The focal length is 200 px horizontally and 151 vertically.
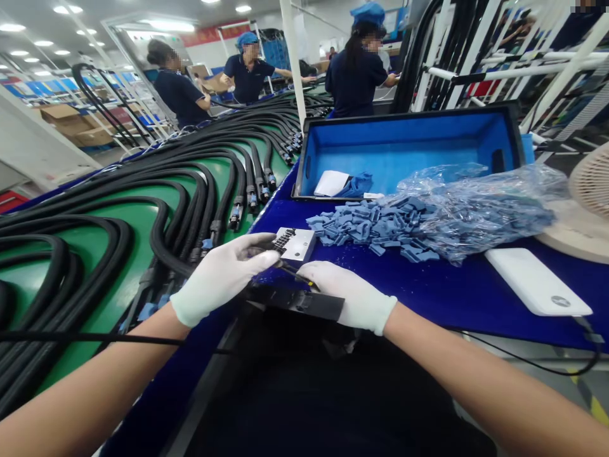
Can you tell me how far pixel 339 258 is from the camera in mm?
453

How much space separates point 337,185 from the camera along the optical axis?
76.6 cm

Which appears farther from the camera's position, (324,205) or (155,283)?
(324,205)

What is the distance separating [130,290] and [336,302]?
0.610 m

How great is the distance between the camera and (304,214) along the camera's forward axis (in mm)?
613

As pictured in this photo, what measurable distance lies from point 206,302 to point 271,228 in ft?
1.235

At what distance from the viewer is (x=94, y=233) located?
0.881 meters

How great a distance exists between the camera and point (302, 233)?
452 millimetres

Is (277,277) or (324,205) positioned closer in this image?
(277,277)

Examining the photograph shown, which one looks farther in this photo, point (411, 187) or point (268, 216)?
point (411, 187)

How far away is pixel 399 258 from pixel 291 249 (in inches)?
9.27

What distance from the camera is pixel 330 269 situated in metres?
0.301

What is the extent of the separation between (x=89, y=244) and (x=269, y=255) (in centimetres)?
94.3

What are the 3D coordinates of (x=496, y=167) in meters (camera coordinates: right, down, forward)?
(0.608, -0.257, 0.629)

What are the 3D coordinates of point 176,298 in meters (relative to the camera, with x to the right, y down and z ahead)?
(-0.151, 0.108, 0.235)

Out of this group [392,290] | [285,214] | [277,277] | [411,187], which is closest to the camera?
[392,290]

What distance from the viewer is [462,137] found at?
2.353 ft

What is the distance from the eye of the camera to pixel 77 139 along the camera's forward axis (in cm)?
676.2

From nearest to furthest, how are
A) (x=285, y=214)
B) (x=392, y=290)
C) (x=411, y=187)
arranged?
1. (x=392, y=290)
2. (x=285, y=214)
3. (x=411, y=187)

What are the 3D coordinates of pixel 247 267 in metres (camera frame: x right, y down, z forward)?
(-0.075, 0.069, 0.264)

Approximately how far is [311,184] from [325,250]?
425 mm

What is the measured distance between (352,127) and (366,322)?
2.660 feet

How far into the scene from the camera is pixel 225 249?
10.76 inches
